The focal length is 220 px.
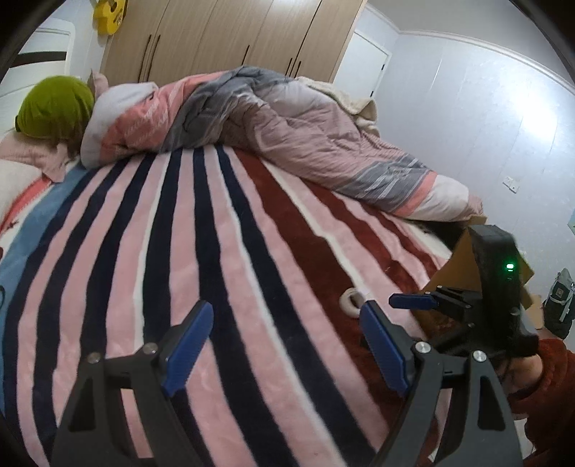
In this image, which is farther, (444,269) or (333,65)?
(333,65)

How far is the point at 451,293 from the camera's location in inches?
7.78

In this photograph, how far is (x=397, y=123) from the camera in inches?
87.02

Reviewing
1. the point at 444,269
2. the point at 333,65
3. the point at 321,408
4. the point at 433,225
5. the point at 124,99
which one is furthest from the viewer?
the point at 333,65

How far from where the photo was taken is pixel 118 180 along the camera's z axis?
342mm

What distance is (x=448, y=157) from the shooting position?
1686mm

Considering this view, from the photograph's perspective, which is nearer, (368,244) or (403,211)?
(368,244)

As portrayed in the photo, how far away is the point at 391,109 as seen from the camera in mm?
2252

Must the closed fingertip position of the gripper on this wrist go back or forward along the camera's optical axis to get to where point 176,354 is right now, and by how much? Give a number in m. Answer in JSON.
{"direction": "back", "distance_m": 0.062}

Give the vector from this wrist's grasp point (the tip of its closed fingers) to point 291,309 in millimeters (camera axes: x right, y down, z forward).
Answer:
(6, 42, 117)

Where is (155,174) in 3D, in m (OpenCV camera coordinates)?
(-0.288, -0.153, 0.407)

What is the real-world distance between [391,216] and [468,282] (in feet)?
1.327

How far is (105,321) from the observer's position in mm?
153

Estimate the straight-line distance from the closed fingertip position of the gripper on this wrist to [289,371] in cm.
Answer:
10.8

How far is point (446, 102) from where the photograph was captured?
1.539 meters

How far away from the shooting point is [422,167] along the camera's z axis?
0.752 metres

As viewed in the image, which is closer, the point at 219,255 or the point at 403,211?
the point at 219,255

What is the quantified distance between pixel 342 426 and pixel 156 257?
0.283 m

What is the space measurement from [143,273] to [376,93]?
3399 millimetres

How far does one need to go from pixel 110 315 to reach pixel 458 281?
42.6 centimetres

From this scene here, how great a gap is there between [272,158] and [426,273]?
0.524 m

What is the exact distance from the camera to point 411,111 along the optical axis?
1986mm

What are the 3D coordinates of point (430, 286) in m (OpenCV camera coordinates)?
(0.223, 0.067, 0.282)

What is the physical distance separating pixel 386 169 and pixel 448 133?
1948 millimetres

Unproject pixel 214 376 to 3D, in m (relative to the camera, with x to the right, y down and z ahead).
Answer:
(-0.064, 0.119, 0.163)

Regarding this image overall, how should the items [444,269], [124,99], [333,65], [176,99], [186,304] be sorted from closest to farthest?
[186,304] → [444,269] → [124,99] → [176,99] → [333,65]

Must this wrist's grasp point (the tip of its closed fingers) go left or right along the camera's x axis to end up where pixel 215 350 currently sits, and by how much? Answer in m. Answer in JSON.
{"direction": "left", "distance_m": 0.067}
